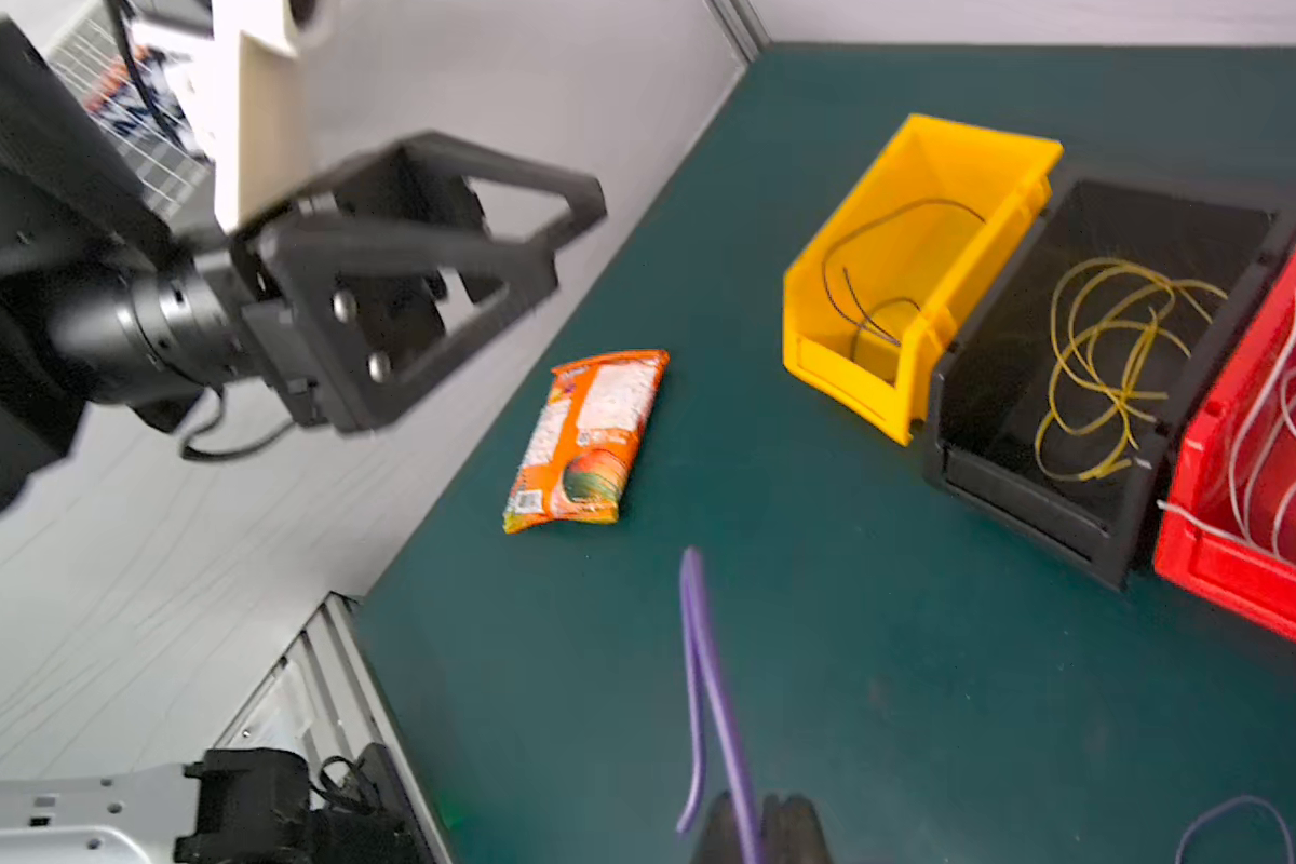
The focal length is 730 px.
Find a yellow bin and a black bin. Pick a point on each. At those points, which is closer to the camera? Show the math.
Yellow bin: pixel (920, 238), depth ≈ 51.8 cm
Black bin: pixel (1215, 233), depth ≈ 38.2 cm
Depths: 38.2 < 51.8
Answer: black bin
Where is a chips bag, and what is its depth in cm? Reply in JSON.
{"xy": [604, 391], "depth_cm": 63.2}
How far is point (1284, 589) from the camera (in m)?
0.305
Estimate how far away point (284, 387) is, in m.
0.235
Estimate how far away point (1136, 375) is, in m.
0.410
